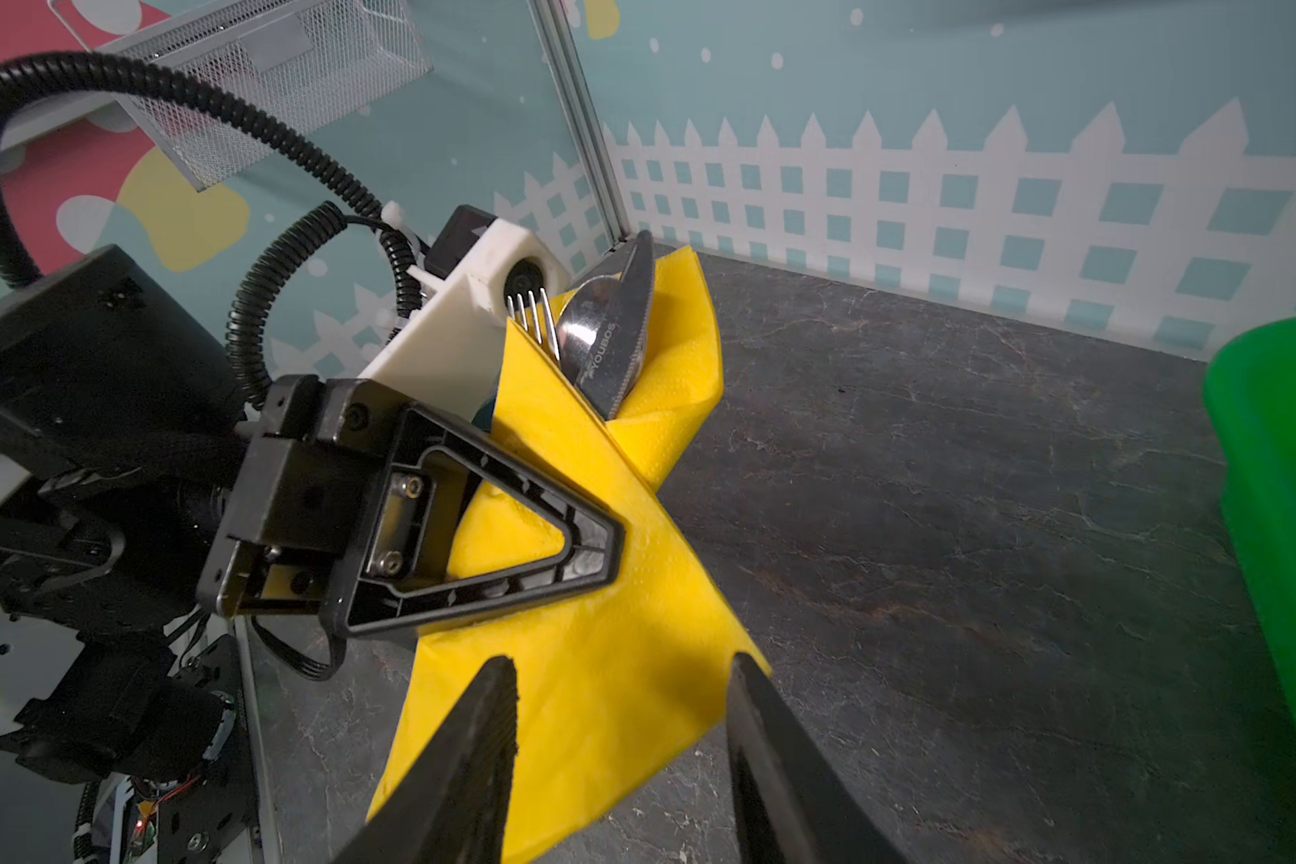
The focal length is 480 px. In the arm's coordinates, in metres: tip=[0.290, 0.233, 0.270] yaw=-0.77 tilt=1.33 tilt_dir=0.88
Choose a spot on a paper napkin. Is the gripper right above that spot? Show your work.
Paper napkin: pixel (590, 747)
Spot straight below the gripper: (653, 741)
Offset right in the image ≈ -0.017 m
Offset up in the image ≈ 0.002 m
Image right, in the arm's axes = (cos(yaw), sin(yaw)) = (cos(-0.77), sin(-0.77)) = (0.718, -0.696)
Image up, in the arm's axes = (-sin(yaw), cos(yaw)) = (0.696, 0.718)
Move = offset right * image right + offset up * image up = -0.017 * (0.718, -0.696) + 0.002 * (0.696, 0.718) = (-0.011, 0.013) m
New position = tip + move = (0.290, 0.233) + (-0.011, 0.013) = (0.279, 0.246) m
Distance to move = sqrt((-0.011)^2 + 0.013^2) = 0.017 m
Lined up (within 0.02 m)? 0.017 < 0.02, so yes
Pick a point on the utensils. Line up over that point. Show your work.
Utensils: pixel (590, 337)
Spot straight below the gripper: (653, 741)
Offset right in the image ≈ -0.004 m
Offset up in the image ≈ 0.094 m
Image right, in the arm's axes = (cos(yaw), sin(yaw)) = (cos(-0.77), sin(-0.77)) = (0.718, -0.696)
Image up, in the arm's axes = (-sin(yaw), cos(yaw)) = (0.696, 0.718)
Move = offset right * image right + offset up * image up = -0.004 * (0.718, -0.696) + 0.094 * (0.696, 0.718) = (0.063, 0.070) m
New position = tip + move = (0.290, 0.233) + (0.063, 0.070) = (0.353, 0.303) m
Distance to move = sqrt(0.063^2 + 0.070^2) = 0.094 m
Already lined up (within 0.02 m)? 0.094 >= 0.02, so no
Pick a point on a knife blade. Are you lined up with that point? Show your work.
Knife blade: pixel (626, 314)
Spot straight below the gripper: (653, 741)
Offset right in the image ≈ 0.010 m (as if seen from straight overhead; perspective puts the point's pixel left of the landing spot)
Offset up in the image ≈ 0.096 m
Image right, in the arm's axes = (cos(yaw), sin(yaw)) = (cos(-0.77), sin(-0.77)) = (0.718, -0.696)
Image up, in the arm's axes = (-sin(yaw), cos(yaw)) = (0.696, 0.718)
Move = offset right * image right + offset up * image up = 0.010 * (0.718, -0.696) + 0.096 * (0.696, 0.718) = (0.074, 0.062) m
New position = tip + move = (0.290, 0.233) + (0.074, 0.062) = (0.364, 0.295) m
Distance to move = sqrt(0.074^2 + 0.062^2) = 0.097 m
Lined up (within 0.02 m)? 0.097 >= 0.02, so no
